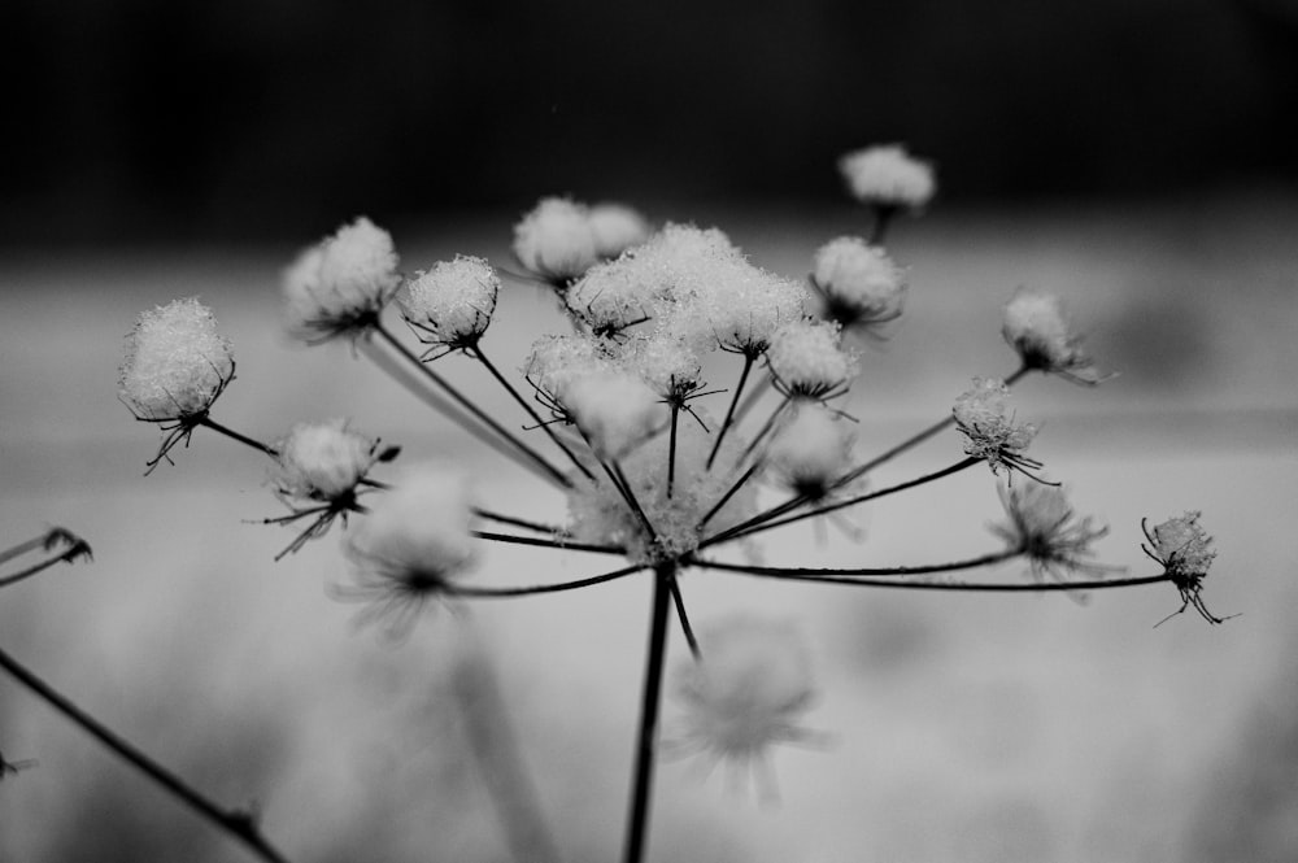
estimated width of the frost-covered bud located at 744,694: 1.1 cm.
the fluffy white floret located at 340,283 width, estimated: 0.9 cm.
distance from the fluffy white floret located at 340,283 to the dried plant stem located at 475,409: 1.8 cm.
the fluffy white floret located at 340,283 z-depth: 13.9 cm.
